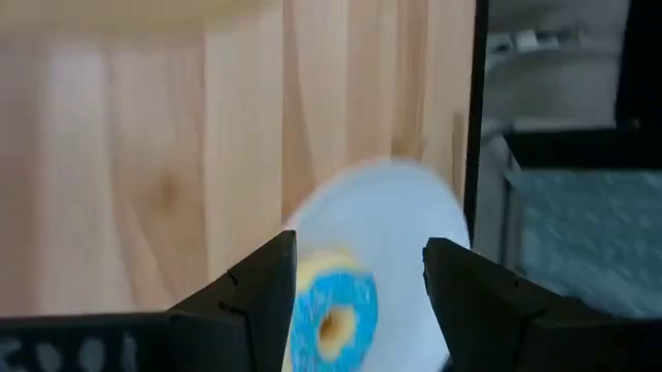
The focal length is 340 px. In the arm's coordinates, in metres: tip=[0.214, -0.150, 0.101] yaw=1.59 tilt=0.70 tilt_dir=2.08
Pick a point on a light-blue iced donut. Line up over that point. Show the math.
Light-blue iced donut: pixel (331, 316)
Spot straight below the gripper: (248, 218)
Error right in the image ≈ 0.035 m
Error up in the image ≈ -0.055 m
Image right, in the arm's axes = (cos(yaw), sin(yaw)) = (cos(1.59), sin(1.59)) = (-0.019, 1.000)
Image up, in the arm's axes = (-sin(yaw), cos(yaw)) = (-1.000, -0.019)
Move = error right × image right + error up × image up = 0.035 × (-0.019, 1.000) + (-0.055) × (-1.000, -0.019) = (0.054, 0.036) m
Target = tip + move = (0.214, -0.150) + (0.054, 0.036) = (0.268, -0.114) m
Length of the move = √(0.054² + 0.036²) = 0.065 m
Lined up before moving (within 0.02 m)? 0.065 ≥ 0.02, so no
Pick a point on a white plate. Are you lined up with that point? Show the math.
White plate: pixel (398, 211)
Spot straight below the gripper: (248, 218)
Error right in the image ≈ 0.114 m
Error up in the image ≈ -0.003 m
Image right, in the arm's axes = (cos(yaw), sin(yaw)) = (cos(1.59), sin(1.59)) = (-0.019, 1.000)
Image up, in the arm's axes = (-sin(yaw), cos(yaw)) = (-1.000, -0.019)
Move = error right × image right + error up × image up = 0.114 × (-0.019, 1.000) + (-0.003) × (-1.000, -0.019) = (0.001, 0.114) m
Target = tip + move = (0.214, -0.150) + (0.001, 0.114) = (0.215, -0.036) m
Length of the move = √(0.001² + 0.114²) = 0.114 m
Lined up (within 0.02 m)? 0.114 ≥ 0.02, so no
